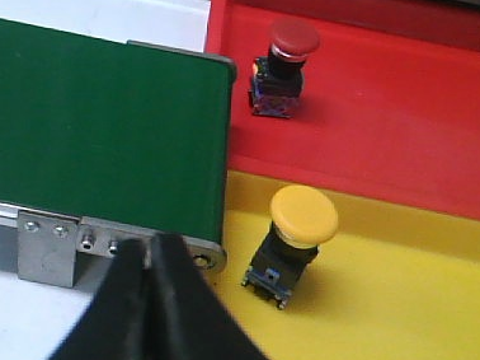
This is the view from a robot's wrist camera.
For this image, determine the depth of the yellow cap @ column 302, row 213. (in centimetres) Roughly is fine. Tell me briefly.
The yellow cap @ column 302, row 213 lies at roughly 34 cm from the camera.
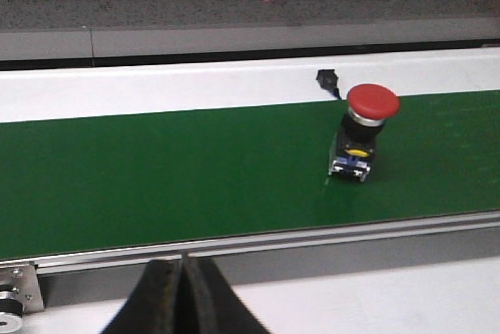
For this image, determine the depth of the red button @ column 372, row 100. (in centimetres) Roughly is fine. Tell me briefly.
The red button @ column 372, row 100 lies at roughly 38 cm from the camera.
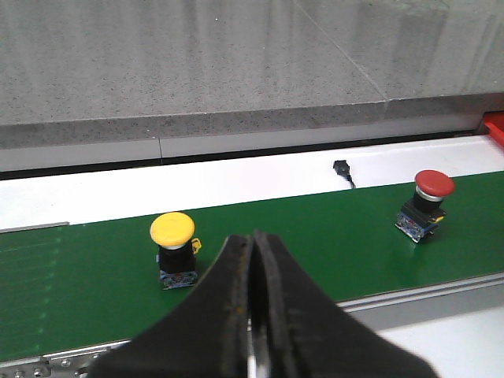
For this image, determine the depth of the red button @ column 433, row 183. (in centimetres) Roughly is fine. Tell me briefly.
The red button @ column 433, row 183 lies at roughly 40 cm from the camera.
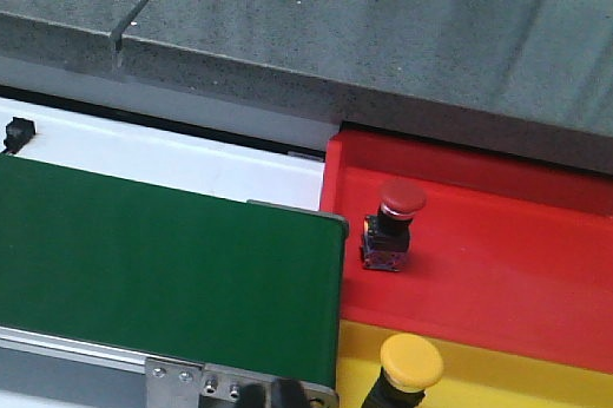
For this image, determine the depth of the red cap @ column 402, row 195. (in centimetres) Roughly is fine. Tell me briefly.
The red cap @ column 402, row 195 lies at roughly 46 cm from the camera.
